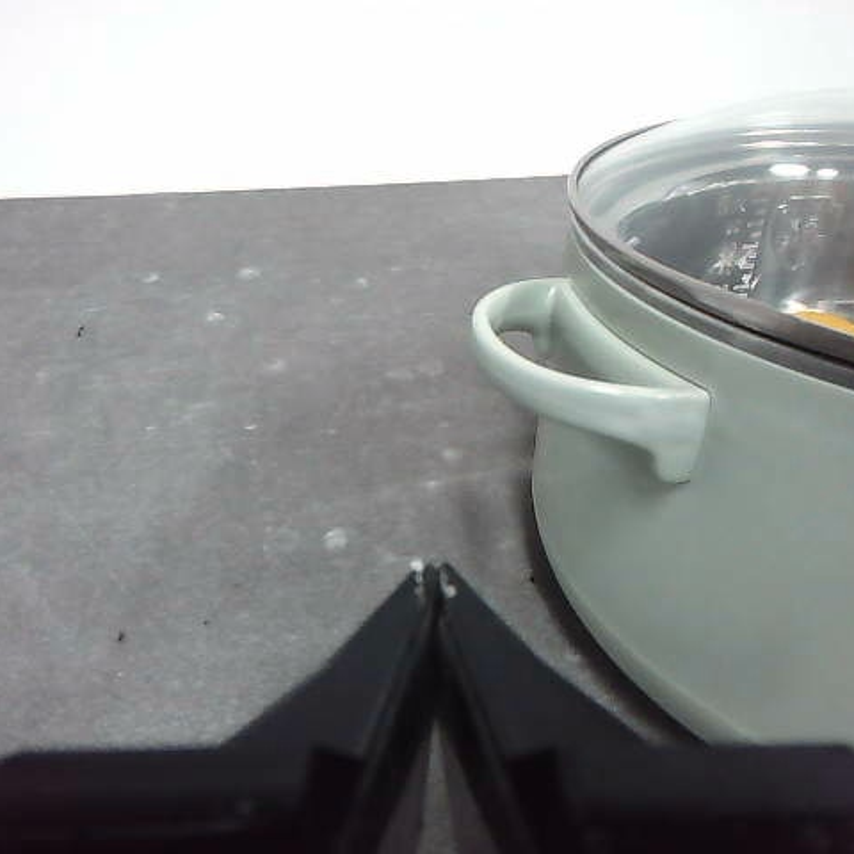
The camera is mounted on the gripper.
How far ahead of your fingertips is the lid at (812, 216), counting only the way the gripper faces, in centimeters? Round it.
21 cm
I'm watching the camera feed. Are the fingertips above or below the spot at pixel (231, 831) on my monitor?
above
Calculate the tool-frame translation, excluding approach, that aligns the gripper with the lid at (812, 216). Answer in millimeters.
right by 149 mm / up by 38 mm
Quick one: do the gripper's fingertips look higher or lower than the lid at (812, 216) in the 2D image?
lower
